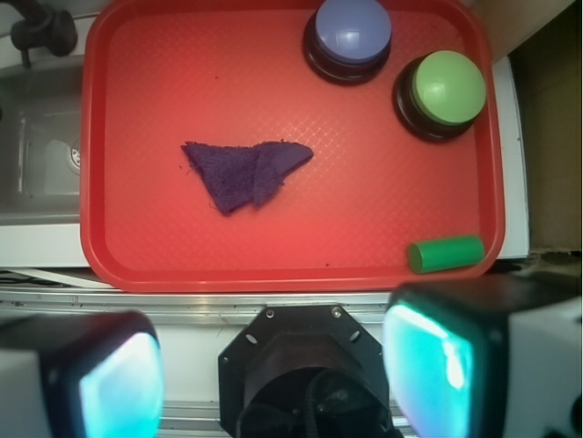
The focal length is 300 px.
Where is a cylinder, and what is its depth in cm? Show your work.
Location: (444, 255)
Endpoints: (408, 259), (483, 248)
Size in the image = sqrt((483 - 408)^2 + (259 - 248)^2) = 76 px
True size ≈ 7.1 cm
Distance = focal length * true size / size in the image = 300 * 7.1 / 76 = 28.0 cm
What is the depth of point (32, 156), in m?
0.291
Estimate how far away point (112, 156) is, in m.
0.290
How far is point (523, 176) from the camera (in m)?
0.301
